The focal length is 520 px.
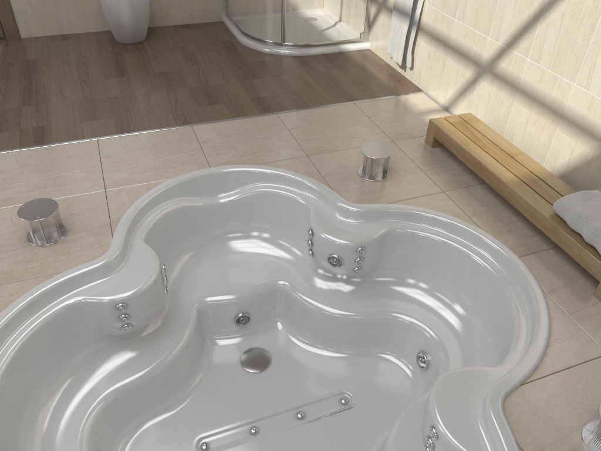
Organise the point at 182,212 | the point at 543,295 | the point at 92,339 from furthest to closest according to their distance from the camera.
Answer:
1. the point at 182,212
2. the point at 92,339
3. the point at 543,295

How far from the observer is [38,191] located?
7.77ft

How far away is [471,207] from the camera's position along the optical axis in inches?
93.9

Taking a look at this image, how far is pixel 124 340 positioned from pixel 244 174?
945mm

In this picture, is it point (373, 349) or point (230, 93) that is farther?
point (230, 93)

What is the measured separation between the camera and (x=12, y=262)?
2003mm

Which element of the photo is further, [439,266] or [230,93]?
[230,93]

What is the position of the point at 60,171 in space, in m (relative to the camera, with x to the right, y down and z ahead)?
(-1.15, -0.26, 2.50)

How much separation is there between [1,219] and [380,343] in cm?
177

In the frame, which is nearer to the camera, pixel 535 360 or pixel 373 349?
pixel 535 360

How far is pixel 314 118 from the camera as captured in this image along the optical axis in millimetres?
3012

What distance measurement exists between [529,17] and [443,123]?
0.62m

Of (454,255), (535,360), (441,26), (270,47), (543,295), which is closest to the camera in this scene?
(535,360)

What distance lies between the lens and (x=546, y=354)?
1747 millimetres

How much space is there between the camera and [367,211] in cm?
232

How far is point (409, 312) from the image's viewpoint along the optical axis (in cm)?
240

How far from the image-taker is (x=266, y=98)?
3.20 metres

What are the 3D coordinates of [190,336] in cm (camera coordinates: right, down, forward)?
(-48, 49, 228)

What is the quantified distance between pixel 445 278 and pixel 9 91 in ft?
9.06

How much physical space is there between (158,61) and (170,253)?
5.58 feet

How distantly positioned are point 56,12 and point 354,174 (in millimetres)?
2758

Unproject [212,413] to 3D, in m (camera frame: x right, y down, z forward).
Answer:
(-0.38, 0.81, 2.24)

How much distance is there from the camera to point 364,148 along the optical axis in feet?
8.23
